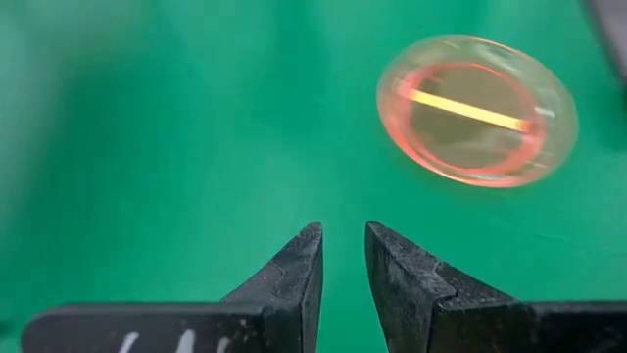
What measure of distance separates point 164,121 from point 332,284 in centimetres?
21.4

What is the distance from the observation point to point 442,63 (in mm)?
319

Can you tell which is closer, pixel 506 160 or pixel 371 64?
pixel 506 160

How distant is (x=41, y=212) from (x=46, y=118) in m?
0.098

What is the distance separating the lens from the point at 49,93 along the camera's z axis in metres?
0.312

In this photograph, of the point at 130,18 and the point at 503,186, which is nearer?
the point at 503,186

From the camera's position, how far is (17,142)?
290 millimetres

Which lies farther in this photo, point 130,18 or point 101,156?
point 130,18

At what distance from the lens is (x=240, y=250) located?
250 millimetres

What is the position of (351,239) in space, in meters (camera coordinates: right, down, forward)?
(0.028, 0.048, 0.253)

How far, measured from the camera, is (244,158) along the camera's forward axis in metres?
0.282

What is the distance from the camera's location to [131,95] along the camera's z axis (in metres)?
0.310

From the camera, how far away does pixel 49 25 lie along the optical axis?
0.348 metres

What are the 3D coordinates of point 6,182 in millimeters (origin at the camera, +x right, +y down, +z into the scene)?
(-270, 3, 274)

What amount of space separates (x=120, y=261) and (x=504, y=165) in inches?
13.01

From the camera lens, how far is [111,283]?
0.241 meters

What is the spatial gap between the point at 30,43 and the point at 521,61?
51.8cm

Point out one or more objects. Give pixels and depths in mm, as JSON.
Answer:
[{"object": "amber plate", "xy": [478, 111], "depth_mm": 300}]
